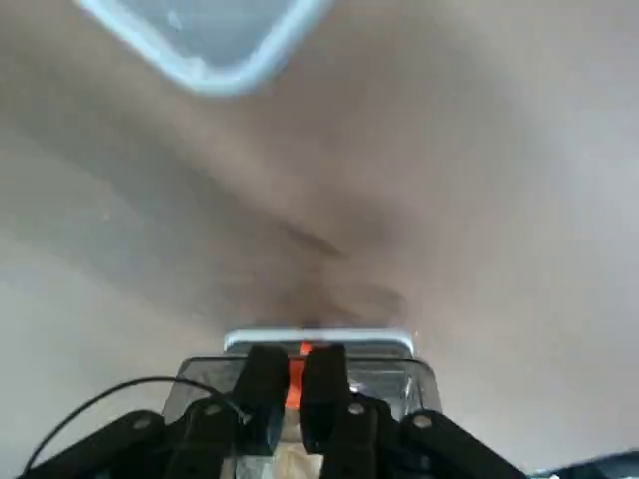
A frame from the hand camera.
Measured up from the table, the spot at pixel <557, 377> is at 0.0 inches.
